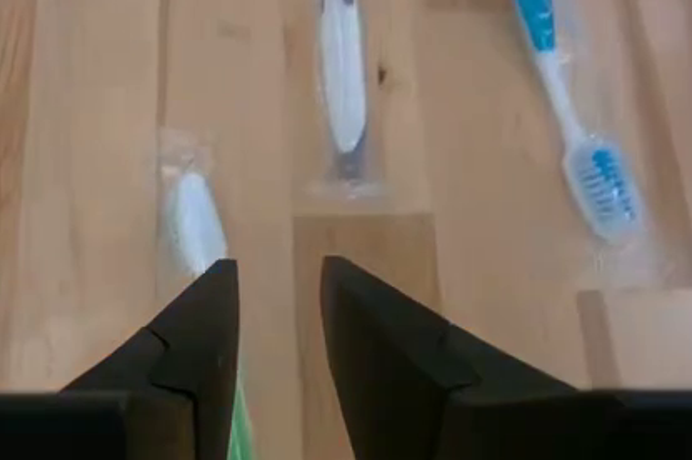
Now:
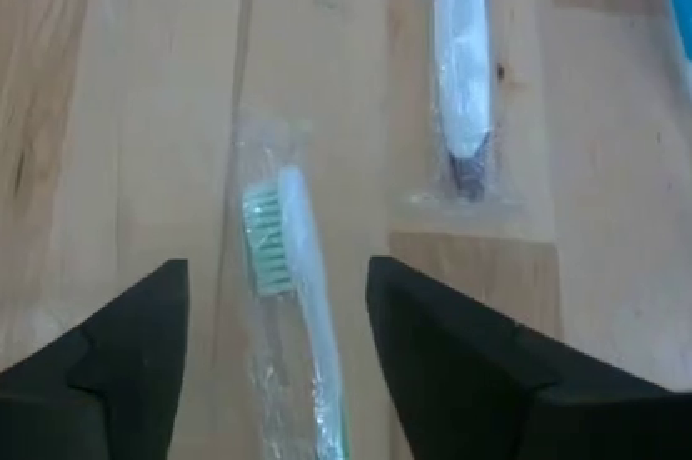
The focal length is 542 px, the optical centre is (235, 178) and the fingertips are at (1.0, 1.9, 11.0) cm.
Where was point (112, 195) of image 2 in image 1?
[65, 213]
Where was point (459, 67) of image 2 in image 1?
[340, 78]
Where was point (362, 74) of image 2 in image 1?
[263, 90]
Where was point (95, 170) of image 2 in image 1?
[50, 194]
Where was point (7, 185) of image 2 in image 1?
out of view
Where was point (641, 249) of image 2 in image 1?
[502, 212]
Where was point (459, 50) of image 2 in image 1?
[339, 64]
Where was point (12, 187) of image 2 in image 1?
out of view
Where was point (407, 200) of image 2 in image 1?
[305, 190]
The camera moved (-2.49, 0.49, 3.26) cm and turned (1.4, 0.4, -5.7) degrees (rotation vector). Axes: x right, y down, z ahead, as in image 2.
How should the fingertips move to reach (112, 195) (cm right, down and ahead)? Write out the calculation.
Match in image 1: (65, 213)
Lens distortion: small
With the camera's turn undone = (65, 213) rotated by (-1.4, -0.4, 5.7) degrees = (57, 209)
Parallax in x = 57 − 112 = -55 px
Pixels from centre = 57 − 235 = -178 px
Depth = (focal length × move right − pixels from centre × move ahead) / parallax = (542 × (-2.49) − (-178) × 3.26) / (-55) = (-1349.58 − (-580.28)) / (-55) = -769.3 / (-55) = 14.0 cm
Right of the camera = (x − centre x) × depth / focal length = (112 − 235) × 14.0 / 542 = -3.2 cm
Down from the camera = (y − centre y) × depth / focal length = (195 − 178) × 14.0 / 542 = 0.4 cm
From the fingertips = (right, down, depth) − fingertips = (-3.2, 0.4, 14.0) − (1.0, 1.9, 11.0) = (-4.2, -1.5, 3.0) cm
Would closing now pinch that exact spot? no
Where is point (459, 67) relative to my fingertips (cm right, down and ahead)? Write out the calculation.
Match in image 1: (340, 78)
Lens distortion: small
With the camera's turn undone = (340, 78) rotated by (-1.4, -0.4, 5.7) degrees = (344, 102)
Parallax in x = 344 − 459 = -115 px
Pixels from centre = 344 − 235 = 109 px
Depth = (focal length × move right − pixels from centre × move ahead) / parallax = (542 × (-2.49) − 109 × 3.26) / (-115) = (-1349.58 − 355.34) / (-115) = -1704.92 / (-115) = 14.8 cm
Right of the camera = (x − centre x) × depth / focal length = (459 − 235) × 14.8 / 542 = 6.1 cm
Down from the camera = (y − centre y) × depth / focal length = (67 − 178) × 14.8 / 542 = -3.0 cm
From the fingertips = (right, down, depth) − fingertips = (6.1, -3.0, 14.8) − (1.0, 1.9, 11.0) = (5.1, -4.9, 3.8) cm
Would closing now pinch that exact spot? no
